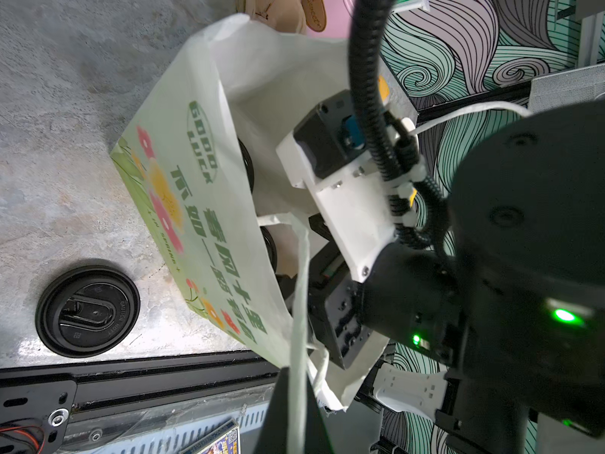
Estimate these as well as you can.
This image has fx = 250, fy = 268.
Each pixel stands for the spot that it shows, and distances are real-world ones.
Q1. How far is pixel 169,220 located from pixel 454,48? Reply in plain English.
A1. From pixel 169,220 to pixel 454,48 it is 83.3 cm.

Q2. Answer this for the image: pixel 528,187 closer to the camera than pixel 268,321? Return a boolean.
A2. true

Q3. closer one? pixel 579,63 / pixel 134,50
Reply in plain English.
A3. Of pixel 579,63 and pixel 134,50, the lower depth value goes to pixel 134,50.

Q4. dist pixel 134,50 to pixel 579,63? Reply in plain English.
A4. The distance separating pixel 134,50 and pixel 579,63 is roughly 94.4 cm.

